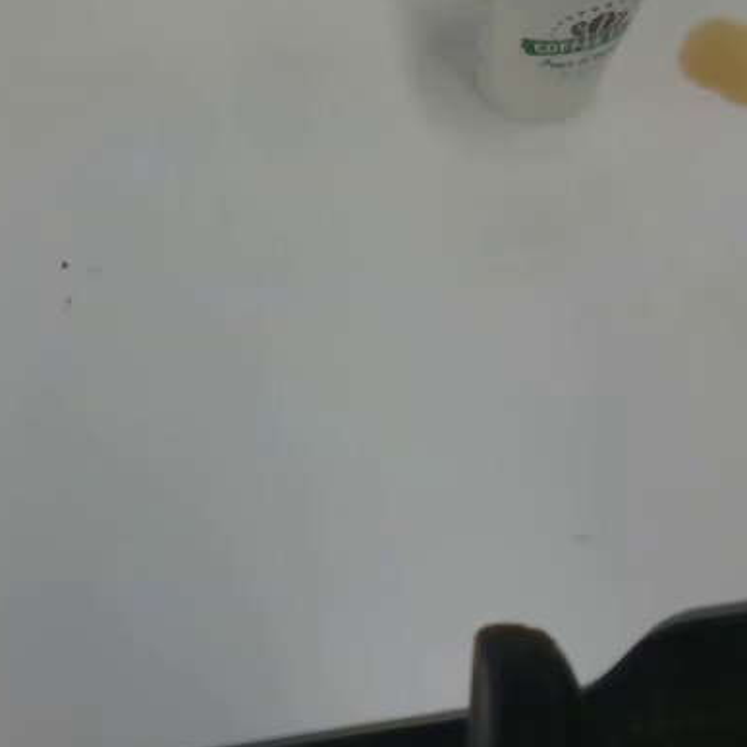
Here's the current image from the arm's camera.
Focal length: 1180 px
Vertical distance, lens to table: 0.473 m
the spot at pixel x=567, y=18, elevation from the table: 0.087 m
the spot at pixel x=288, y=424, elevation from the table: 0.000 m
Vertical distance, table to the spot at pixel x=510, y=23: 0.070 m
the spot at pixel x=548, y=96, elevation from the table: 0.026 m
